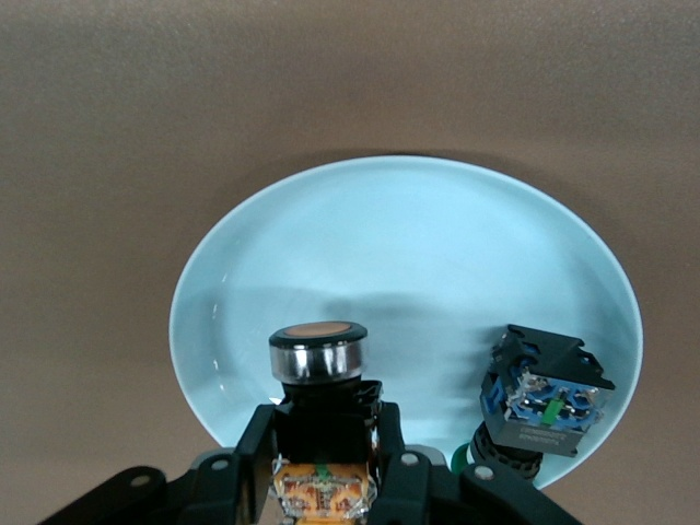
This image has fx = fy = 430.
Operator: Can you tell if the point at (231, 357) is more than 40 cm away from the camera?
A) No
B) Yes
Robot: A
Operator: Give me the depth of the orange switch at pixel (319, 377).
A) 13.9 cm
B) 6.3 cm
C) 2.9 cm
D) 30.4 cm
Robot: A
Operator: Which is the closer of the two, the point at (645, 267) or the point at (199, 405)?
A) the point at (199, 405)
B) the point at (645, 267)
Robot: B
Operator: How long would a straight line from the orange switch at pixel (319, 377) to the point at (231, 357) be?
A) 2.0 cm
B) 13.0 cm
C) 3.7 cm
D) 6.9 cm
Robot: D
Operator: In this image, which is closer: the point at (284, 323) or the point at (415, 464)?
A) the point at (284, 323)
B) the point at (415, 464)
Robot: B
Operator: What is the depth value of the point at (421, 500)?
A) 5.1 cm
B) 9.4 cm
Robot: B
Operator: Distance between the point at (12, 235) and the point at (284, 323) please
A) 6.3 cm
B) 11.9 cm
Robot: B
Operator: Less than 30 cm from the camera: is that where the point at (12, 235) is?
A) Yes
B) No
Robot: A
